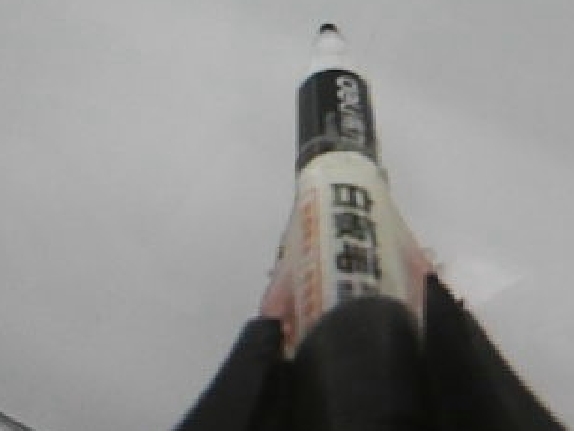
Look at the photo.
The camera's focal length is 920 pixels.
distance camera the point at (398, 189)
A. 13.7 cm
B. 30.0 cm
B.
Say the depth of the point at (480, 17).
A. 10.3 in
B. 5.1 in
A.
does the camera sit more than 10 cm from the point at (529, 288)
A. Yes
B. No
A.
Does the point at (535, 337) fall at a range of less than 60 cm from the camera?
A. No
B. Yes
B.
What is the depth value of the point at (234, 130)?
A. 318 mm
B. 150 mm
A.
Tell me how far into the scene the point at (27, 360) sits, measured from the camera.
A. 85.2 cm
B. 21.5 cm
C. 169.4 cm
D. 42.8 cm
D.
